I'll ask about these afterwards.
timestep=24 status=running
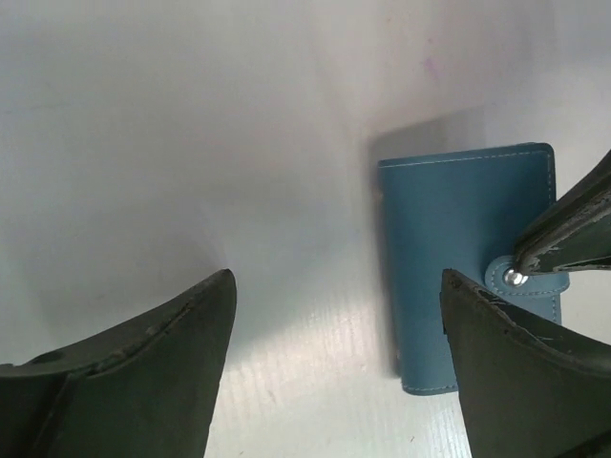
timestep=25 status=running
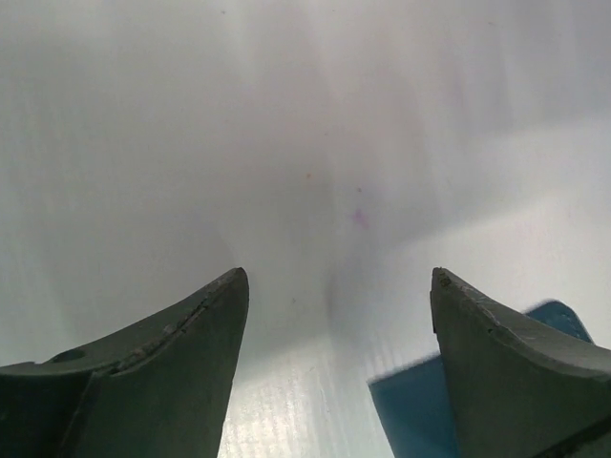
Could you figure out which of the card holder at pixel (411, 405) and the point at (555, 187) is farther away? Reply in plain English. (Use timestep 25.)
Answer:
I'd go with the point at (555, 187).
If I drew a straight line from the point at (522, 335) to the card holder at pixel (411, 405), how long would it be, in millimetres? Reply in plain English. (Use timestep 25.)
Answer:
Looks like 54 mm.
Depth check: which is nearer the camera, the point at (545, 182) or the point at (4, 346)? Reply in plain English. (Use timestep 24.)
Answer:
The point at (4, 346), it seems.
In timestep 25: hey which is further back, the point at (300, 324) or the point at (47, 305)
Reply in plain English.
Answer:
I'd go with the point at (300, 324).
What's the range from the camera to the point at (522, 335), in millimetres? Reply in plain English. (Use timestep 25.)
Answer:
Roughly 82 mm from the viewpoint.
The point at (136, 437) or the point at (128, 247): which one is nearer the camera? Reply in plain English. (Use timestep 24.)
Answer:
The point at (136, 437) is nearer.
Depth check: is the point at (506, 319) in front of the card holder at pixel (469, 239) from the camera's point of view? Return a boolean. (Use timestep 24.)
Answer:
true
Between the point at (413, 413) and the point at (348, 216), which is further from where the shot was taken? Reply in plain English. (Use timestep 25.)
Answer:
My answer is the point at (348, 216).
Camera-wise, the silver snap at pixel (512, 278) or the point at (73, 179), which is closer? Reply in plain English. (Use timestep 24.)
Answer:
That's the point at (73, 179).
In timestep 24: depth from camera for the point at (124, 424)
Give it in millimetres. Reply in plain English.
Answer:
I'd say 77 mm.
